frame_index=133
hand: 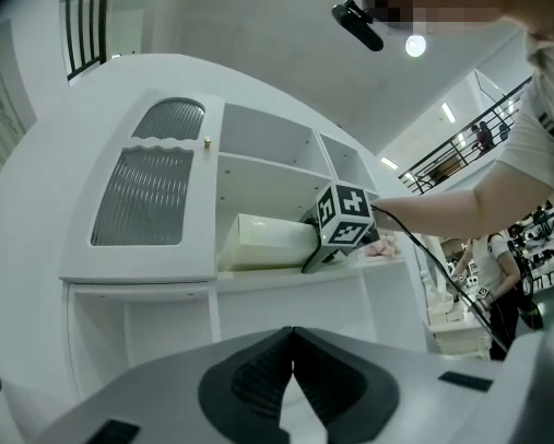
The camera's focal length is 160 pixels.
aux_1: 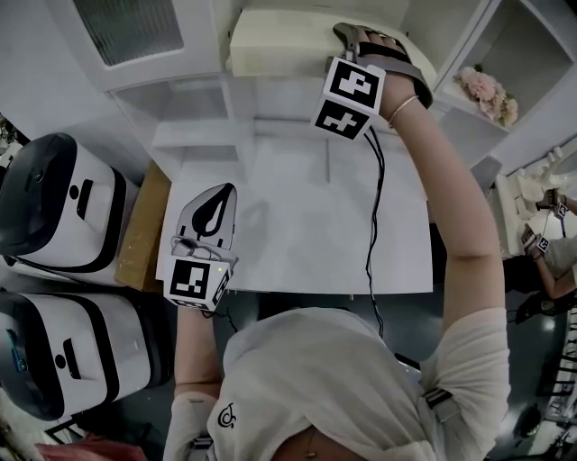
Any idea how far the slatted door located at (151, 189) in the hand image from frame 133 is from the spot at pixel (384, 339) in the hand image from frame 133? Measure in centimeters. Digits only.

97.2

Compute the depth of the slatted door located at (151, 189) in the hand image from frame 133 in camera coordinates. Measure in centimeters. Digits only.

29.3

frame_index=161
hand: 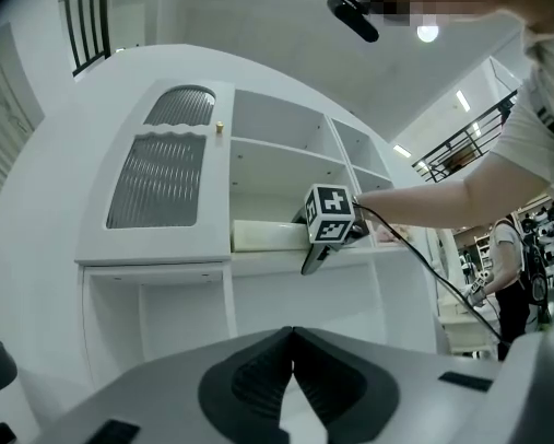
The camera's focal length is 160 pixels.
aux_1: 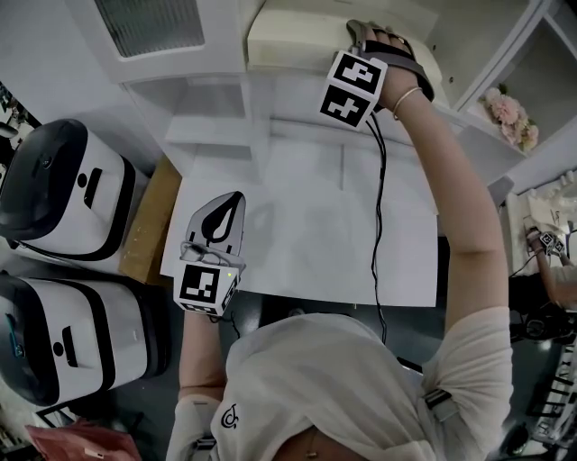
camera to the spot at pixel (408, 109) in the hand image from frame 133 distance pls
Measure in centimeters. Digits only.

360.5

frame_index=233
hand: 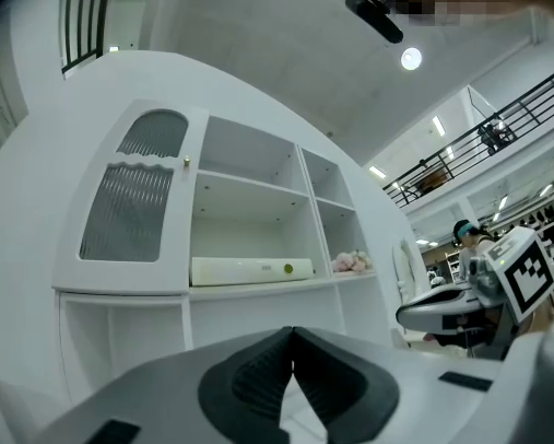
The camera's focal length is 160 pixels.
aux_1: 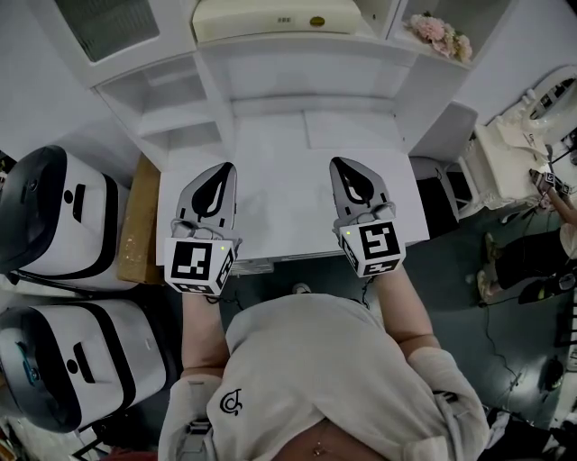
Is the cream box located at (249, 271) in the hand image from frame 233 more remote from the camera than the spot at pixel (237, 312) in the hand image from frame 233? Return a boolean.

False

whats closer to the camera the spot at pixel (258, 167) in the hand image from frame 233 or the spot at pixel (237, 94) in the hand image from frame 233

spot at pixel (258, 167) in the hand image from frame 233

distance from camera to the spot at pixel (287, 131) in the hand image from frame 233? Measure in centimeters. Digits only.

130.0

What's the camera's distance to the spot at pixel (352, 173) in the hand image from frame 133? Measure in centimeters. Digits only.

82.0

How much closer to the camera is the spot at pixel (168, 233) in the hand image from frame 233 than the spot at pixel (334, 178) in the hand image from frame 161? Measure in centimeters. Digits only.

27.8

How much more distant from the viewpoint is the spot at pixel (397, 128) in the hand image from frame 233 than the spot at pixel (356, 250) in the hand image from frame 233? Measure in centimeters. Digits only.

355.1

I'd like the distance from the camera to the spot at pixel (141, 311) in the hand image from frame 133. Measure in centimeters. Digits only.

35.3

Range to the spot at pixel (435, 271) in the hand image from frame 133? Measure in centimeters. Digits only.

117.4

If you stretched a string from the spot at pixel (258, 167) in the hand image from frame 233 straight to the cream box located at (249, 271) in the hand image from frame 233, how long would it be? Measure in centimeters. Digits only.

62.3

